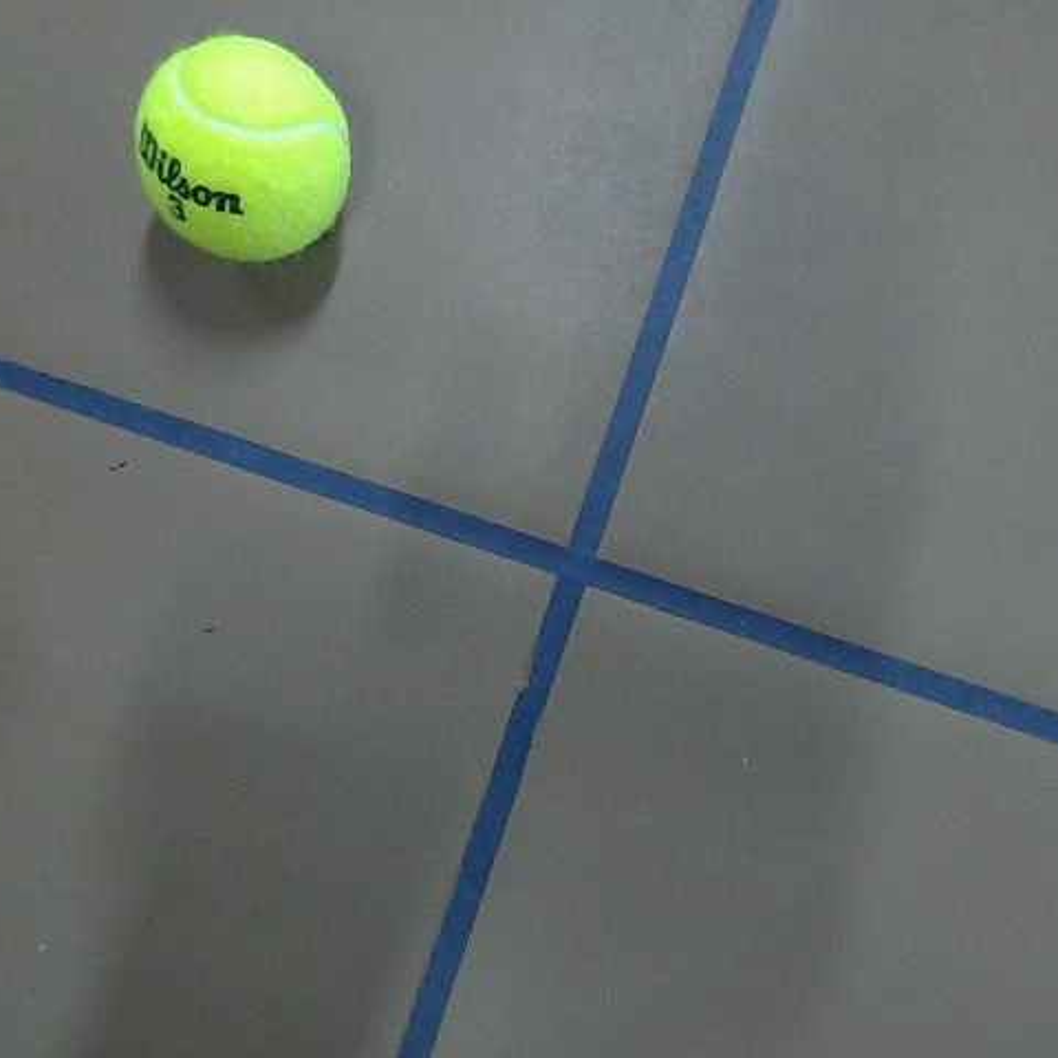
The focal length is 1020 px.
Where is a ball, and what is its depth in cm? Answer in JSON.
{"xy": [241, 131], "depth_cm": 30.1}
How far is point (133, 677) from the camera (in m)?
0.34
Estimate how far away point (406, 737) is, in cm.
33.7
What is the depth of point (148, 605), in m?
0.34
